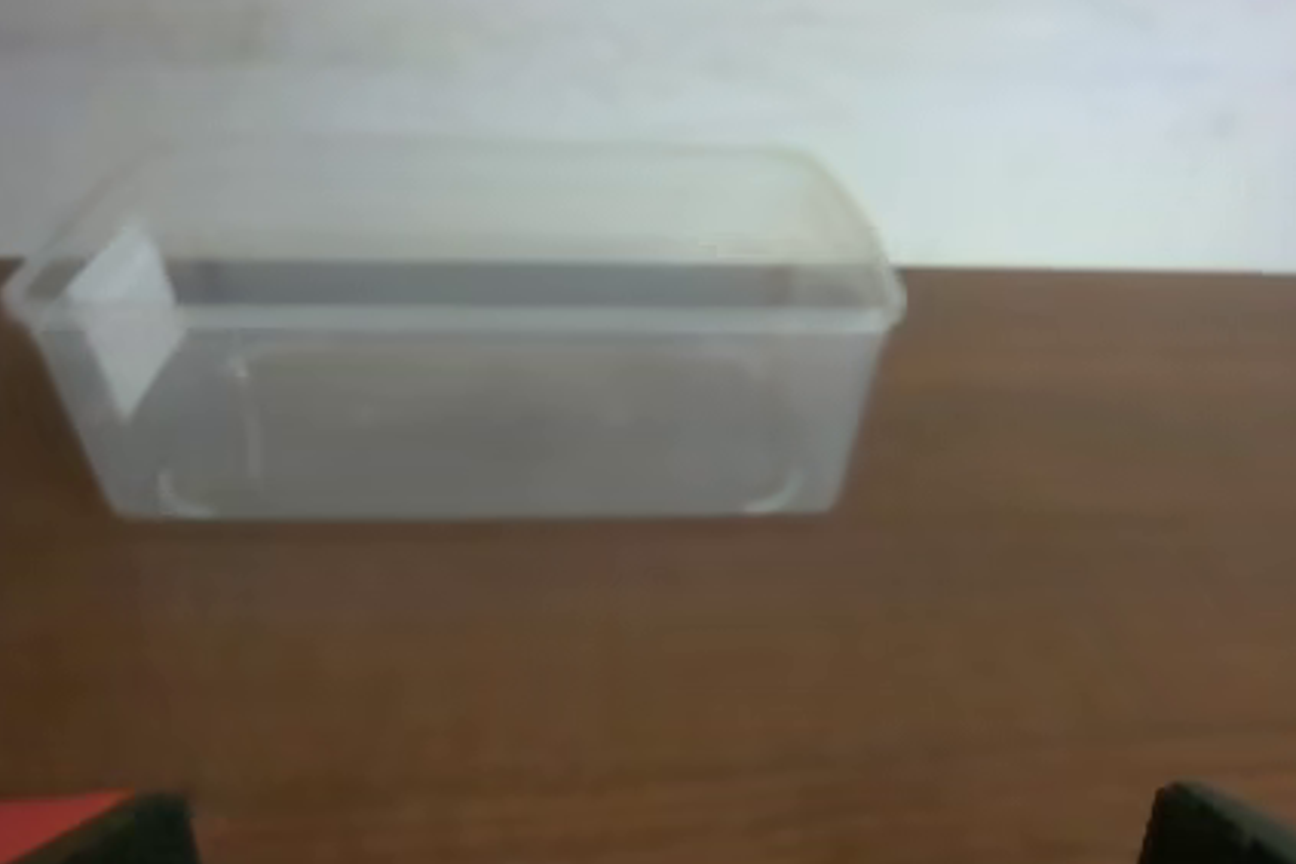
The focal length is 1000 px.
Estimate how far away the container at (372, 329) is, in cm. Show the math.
Real size ≈ 29.0 cm
Edges: (29, 329), (886, 329)
Size in pixels = 886 - 29 = 857 px
Distance = focal length · real size / size in pixels = 1000 · 29.0 / 857 = 33.8 cm
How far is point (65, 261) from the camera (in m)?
0.365
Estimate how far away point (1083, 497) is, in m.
0.442
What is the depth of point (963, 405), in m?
0.501
